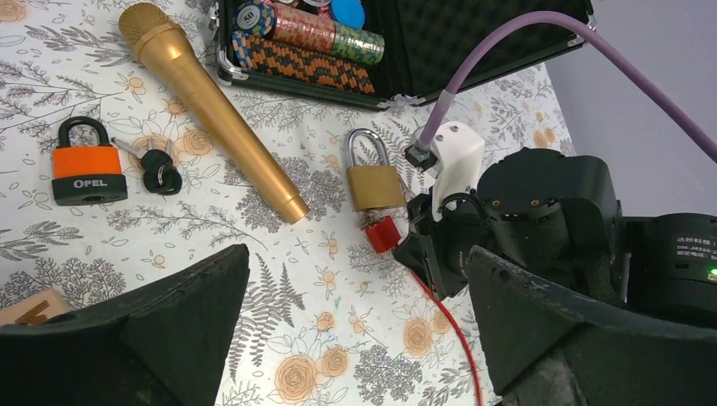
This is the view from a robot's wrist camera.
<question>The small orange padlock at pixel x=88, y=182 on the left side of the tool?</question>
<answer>Yes.</answer>
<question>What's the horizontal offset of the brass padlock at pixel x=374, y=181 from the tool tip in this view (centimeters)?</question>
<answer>1.9 cm to the right.</answer>
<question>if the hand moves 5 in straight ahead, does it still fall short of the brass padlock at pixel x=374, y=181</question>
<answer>Yes.</answer>
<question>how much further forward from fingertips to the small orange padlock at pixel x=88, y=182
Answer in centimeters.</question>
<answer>10.6 cm.</answer>
